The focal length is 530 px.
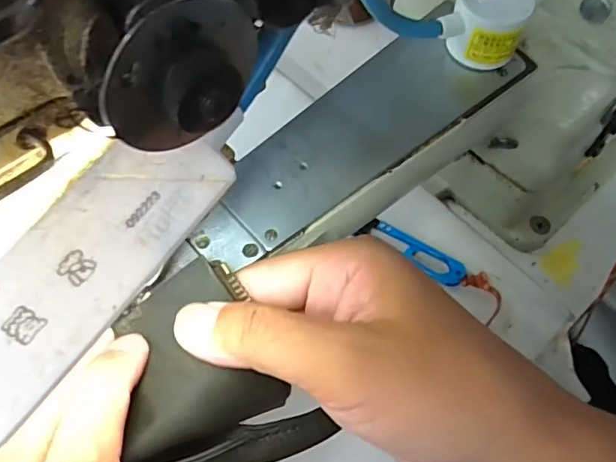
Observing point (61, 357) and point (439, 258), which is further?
point (439, 258)

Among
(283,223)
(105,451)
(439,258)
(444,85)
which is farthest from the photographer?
(439,258)

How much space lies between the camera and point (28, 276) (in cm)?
9.5

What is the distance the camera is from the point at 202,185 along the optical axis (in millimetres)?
112

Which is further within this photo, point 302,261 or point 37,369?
point 302,261

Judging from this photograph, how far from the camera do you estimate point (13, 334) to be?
95 millimetres

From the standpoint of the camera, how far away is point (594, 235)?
1.505ft

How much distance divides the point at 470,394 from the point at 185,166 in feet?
0.362

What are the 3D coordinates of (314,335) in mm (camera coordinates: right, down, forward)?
(2, 33, 169)

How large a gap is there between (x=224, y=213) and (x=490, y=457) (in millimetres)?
139

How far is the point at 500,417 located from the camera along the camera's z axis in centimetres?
16.2

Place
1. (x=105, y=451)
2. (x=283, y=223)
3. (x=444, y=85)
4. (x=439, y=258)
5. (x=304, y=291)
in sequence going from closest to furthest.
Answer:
(x=105, y=451) < (x=304, y=291) < (x=283, y=223) < (x=444, y=85) < (x=439, y=258)

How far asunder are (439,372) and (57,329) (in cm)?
10.9

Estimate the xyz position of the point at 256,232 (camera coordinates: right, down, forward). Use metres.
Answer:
(-0.022, 0.000, 0.228)

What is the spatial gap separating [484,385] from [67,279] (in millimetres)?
124

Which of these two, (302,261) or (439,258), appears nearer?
(302,261)

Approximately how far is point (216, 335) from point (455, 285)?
8.22 inches

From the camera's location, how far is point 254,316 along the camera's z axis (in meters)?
0.182

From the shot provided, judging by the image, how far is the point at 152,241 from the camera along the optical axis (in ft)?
0.352

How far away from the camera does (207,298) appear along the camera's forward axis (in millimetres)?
199

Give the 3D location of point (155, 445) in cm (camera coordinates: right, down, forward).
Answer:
(-5.1, 7.3, 18.2)

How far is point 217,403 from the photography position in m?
0.189

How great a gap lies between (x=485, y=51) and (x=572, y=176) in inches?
7.65
